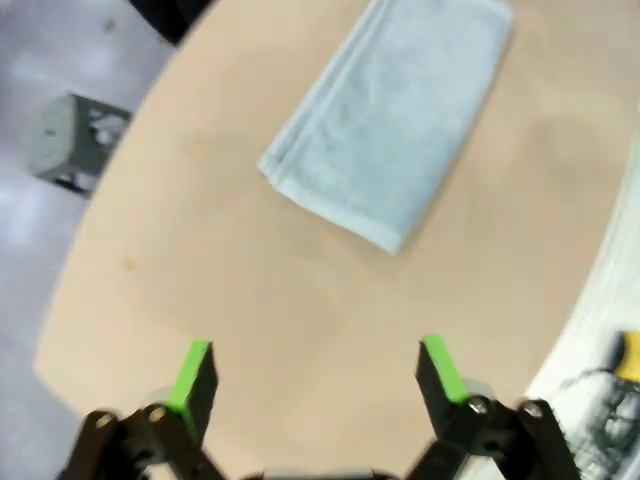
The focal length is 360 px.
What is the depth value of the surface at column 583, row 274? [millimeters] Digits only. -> 349
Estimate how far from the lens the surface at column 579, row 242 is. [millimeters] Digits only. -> 351
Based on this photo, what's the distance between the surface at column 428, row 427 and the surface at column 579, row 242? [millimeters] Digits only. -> 280
